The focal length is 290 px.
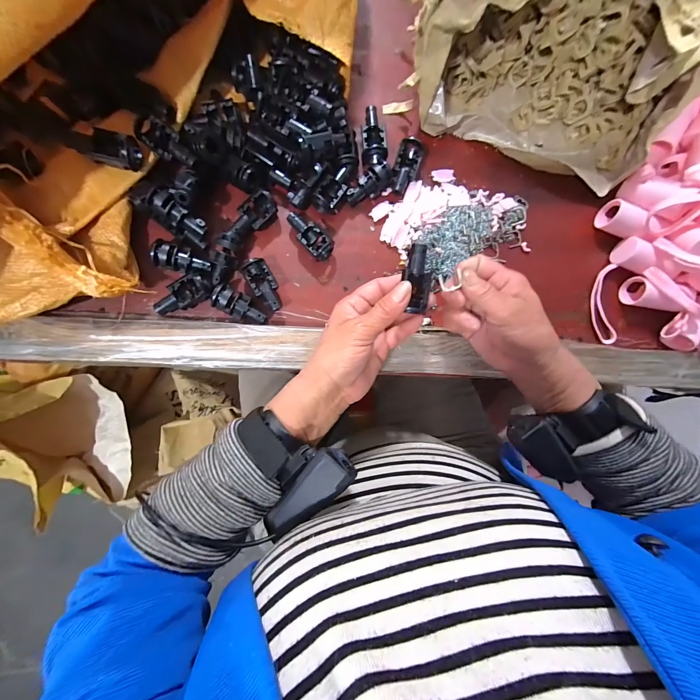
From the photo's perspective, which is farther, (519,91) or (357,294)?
(519,91)

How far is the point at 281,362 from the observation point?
30.4 centimetres

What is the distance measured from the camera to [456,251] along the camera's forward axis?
0.322m

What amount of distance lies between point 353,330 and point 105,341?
0.241 meters

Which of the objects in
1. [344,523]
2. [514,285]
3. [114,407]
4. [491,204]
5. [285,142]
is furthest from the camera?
[114,407]

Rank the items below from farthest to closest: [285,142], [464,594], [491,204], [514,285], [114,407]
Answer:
[114,407] > [491,204] > [285,142] > [514,285] > [464,594]

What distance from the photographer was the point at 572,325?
346 millimetres

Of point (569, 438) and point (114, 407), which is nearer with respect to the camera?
point (569, 438)

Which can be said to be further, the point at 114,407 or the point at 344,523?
the point at 114,407

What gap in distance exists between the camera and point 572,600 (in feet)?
0.456

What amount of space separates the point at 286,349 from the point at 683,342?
45.0 centimetres

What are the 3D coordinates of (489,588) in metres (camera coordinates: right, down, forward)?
(0.069, 0.117, 0.145)

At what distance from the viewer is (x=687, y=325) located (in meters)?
0.328

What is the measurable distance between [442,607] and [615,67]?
505mm

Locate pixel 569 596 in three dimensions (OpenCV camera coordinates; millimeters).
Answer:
(104, 117, 140)

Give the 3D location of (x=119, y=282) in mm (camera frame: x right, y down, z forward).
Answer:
(-204, -60, 261)

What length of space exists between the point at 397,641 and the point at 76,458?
0.884 metres

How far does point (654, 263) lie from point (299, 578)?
0.452 meters

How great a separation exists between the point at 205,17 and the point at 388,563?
1.477 ft

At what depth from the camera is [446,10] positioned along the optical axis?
0.239 metres

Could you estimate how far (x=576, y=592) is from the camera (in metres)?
0.141

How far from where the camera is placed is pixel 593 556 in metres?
0.145

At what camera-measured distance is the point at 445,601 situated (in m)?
0.141
